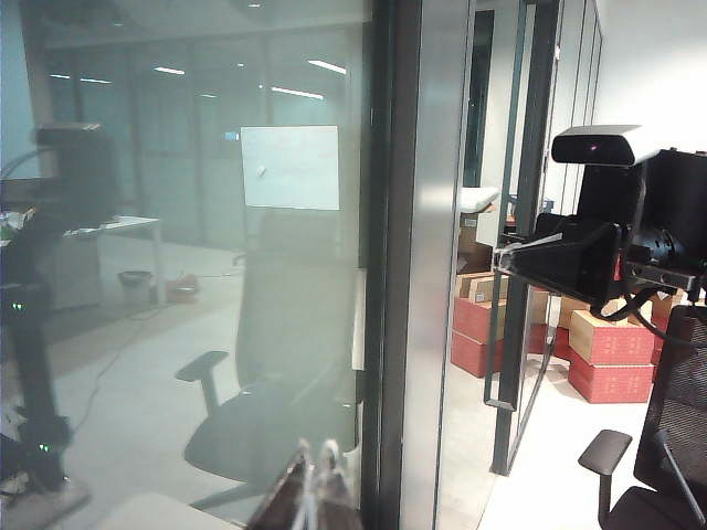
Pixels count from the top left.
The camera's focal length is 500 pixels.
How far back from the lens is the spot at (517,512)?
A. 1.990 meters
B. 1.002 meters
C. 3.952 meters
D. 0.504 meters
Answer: A.
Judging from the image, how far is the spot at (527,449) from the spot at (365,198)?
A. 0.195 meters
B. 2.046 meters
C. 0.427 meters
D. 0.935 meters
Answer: B.
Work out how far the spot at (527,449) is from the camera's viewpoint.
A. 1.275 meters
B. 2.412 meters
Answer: B.
